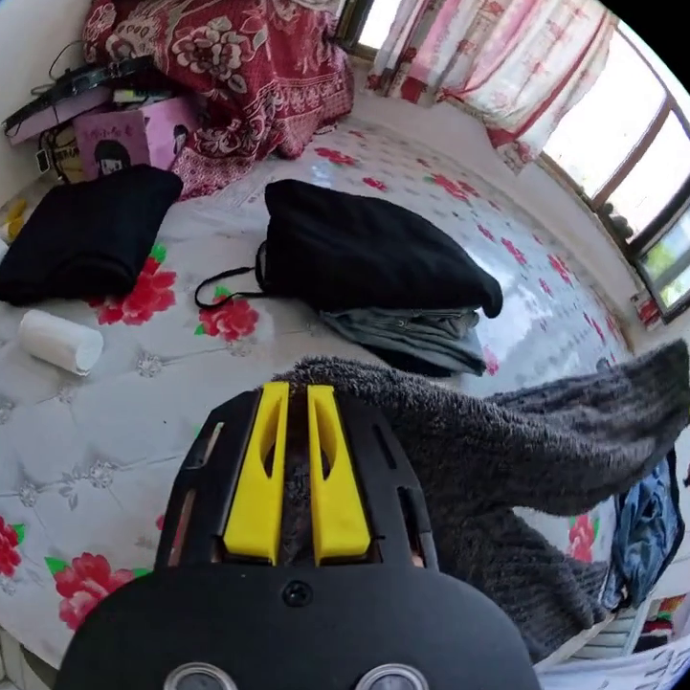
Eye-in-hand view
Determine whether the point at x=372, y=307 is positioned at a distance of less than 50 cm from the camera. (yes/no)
Yes
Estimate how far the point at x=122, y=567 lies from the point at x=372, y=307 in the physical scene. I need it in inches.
16.4 in
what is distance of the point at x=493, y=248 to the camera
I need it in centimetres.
81.8 cm
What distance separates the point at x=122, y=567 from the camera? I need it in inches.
5.4 in
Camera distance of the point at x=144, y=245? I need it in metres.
0.297 m
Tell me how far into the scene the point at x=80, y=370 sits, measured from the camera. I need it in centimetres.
20.4 cm
